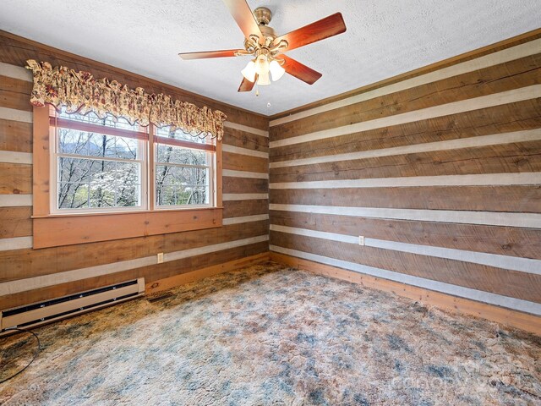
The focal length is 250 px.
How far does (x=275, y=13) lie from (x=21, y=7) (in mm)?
1876

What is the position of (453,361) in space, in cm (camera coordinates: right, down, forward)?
(131, 114, 178)

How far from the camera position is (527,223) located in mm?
2148

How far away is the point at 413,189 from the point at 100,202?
3.45m

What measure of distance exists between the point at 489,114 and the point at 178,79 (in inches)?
128

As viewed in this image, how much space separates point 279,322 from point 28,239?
2.41 m

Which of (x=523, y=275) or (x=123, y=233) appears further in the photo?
(x=123, y=233)

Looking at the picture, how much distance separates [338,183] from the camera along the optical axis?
344 cm

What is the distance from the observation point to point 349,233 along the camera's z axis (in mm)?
3332

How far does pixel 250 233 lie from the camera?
13.4 ft

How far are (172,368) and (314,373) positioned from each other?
987 mm

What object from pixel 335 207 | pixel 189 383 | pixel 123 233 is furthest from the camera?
pixel 335 207

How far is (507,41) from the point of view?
2.18 meters

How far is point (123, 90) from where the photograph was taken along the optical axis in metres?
2.66

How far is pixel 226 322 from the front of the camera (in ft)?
7.63

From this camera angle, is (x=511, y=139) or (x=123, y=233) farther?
(x=123, y=233)

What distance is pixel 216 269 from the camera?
3619 millimetres

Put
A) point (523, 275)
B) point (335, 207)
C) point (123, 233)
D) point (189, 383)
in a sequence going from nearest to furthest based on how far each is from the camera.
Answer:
point (189, 383), point (523, 275), point (123, 233), point (335, 207)

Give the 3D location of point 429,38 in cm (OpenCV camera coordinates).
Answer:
(140, -144, 217)

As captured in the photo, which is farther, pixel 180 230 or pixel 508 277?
pixel 180 230

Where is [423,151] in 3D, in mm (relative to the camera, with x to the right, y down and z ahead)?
(1670, -557, 2691)

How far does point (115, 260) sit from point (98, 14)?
226 centimetres

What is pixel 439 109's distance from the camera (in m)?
2.59
